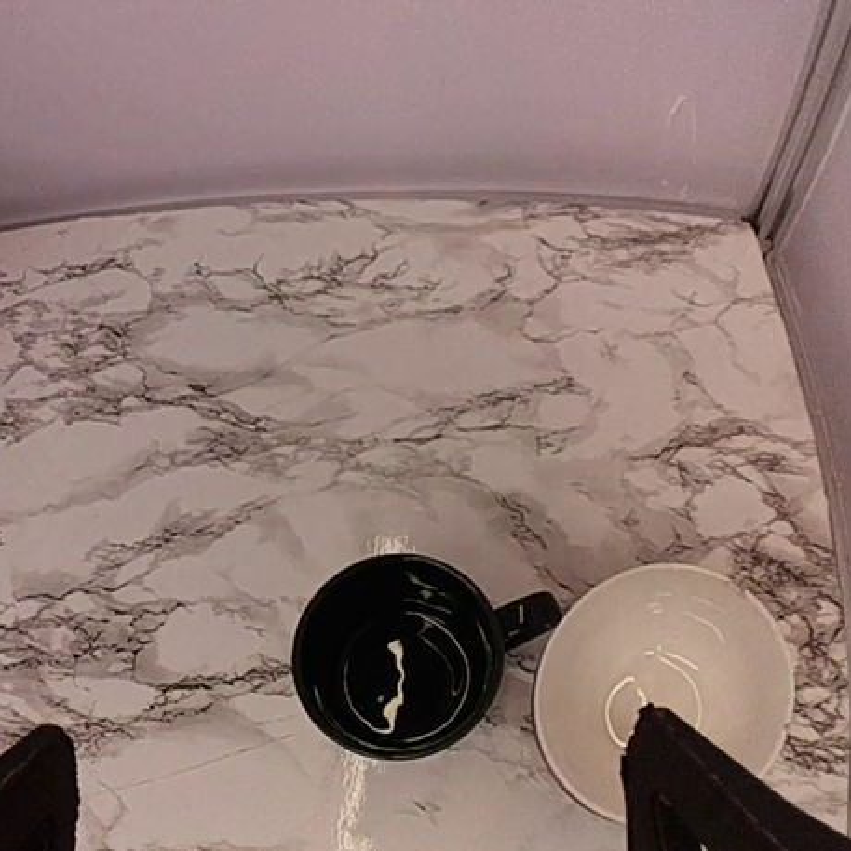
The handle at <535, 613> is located 194 mm from the end effector's fingertips.
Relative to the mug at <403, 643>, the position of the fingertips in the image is lower.
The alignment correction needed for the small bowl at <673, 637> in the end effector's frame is 159 mm right and 115 mm down.
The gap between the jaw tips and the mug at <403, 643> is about 248 mm.
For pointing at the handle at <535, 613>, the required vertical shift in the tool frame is down.
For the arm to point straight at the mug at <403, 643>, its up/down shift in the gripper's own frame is 155 mm down.
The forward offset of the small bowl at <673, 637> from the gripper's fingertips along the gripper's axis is 139 mm.
